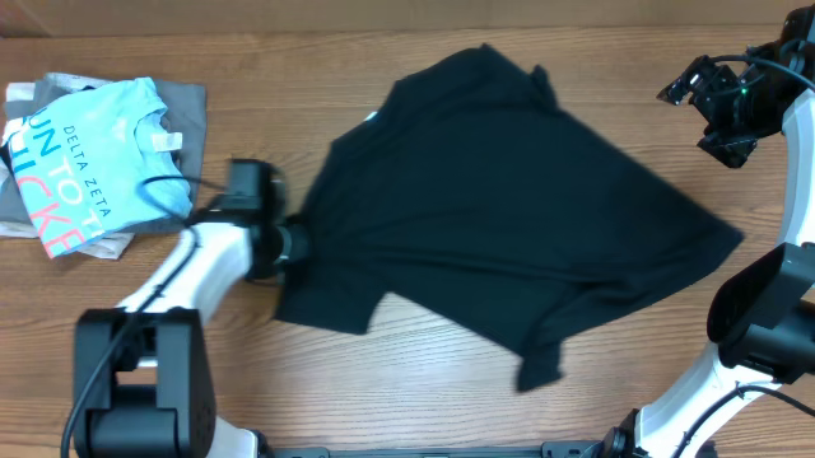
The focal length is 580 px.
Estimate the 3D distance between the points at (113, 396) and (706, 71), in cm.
74.5
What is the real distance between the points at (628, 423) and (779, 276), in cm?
32.9
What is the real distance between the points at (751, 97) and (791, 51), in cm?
6.1
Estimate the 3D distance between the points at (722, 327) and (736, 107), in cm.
29.9
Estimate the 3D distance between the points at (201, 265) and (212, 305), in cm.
4.1
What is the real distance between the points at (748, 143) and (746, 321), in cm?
33.4
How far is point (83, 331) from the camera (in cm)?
44.4
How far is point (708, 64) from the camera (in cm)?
73.3
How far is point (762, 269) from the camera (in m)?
0.488
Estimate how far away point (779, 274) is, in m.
0.459
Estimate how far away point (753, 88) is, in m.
0.668
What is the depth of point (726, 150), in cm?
74.1
